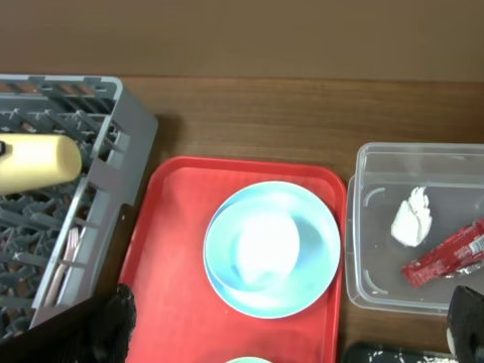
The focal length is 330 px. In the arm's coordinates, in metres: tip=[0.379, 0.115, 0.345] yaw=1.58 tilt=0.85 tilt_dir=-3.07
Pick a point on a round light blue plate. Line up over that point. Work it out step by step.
Round light blue plate: at (281, 300)
Where the gripper would land: (310, 321)
Error right in the picture ≈ -0.037 m
Error up in the picture ≈ 0.024 m
Picture right, in the arm's axes = (cos(yaw), sin(yaw)) = (cos(1.58), sin(1.58)) = (-0.009, 1.000)
Picture up, in the arm's axes = (-sin(yaw), cos(yaw)) = (-1.000, -0.009)
Move = error right * picture right + error up * picture up = -0.037 * (-0.009, 1.000) + 0.024 * (-1.000, -0.009) = (-0.024, -0.037) m
New position = tip + move = (0.379, 0.115) + (-0.024, -0.037) = (0.355, 0.078) m
Distance to move = sqrt((-0.024)^2 + (-0.037)^2) = 0.044 m
Lined up before the move (within 0.02 m)? 0.044 >= 0.02, so no
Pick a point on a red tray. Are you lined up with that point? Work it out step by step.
Red tray: at (192, 329)
Where the gripper would land: (310, 321)
Error right in the picture ≈ -0.154 m
Error up in the picture ≈ -0.012 m
Picture right, in the arm's axes = (cos(yaw), sin(yaw)) = (cos(1.58), sin(1.58)) = (-0.009, 1.000)
Picture up, in the arm's axes = (-sin(yaw), cos(yaw)) = (-1.000, -0.009)
Move = error right * picture right + error up * picture up = -0.154 * (-0.009, 1.000) + (-0.012) * (-1.000, -0.009) = (0.013, -0.154) m
New position = tip + move = (0.379, 0.115) + (0.013, -0.154) = (0.392, -0.039) m
Distance to move = sqrt(0.013^2 + (-0.154)^2) = 0.155 m
Lined up (within 0.02 m)? 0.155 >= 0.02, so no
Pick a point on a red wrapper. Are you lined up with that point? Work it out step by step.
Red wrapper: at (474, 246)
Where the gripper would land: (310, 321)
Error right in the picture ≈ 0.211 m
Error up in the picture ≈ 0.089 m
Picture right, in the arm's axes = (cos(yaw), sin(yaw)) = (cos(1.58), sin(1.58)) = (-0.009, 1.000)
Picture up, in the arm's axes = (-sin(yaw), cos(yaw)) = (-1.000, -0.009)
Move = error right * picture right + error up * picture up = 0.211 * (-0.009, 1.000) + 0.089 * (-1.000, -0.009) = (-0.091, 0.210) m
New position = tip + move = (0.379, 0.115) + (-0.091, 0.210) = (0.288, 0.325) m
Distance to move = sqrt((-0.091)^2 + 0.210^2) = 0.229 m
Lined up (within 0.02 m)? 0.229 >= 0.02, so no
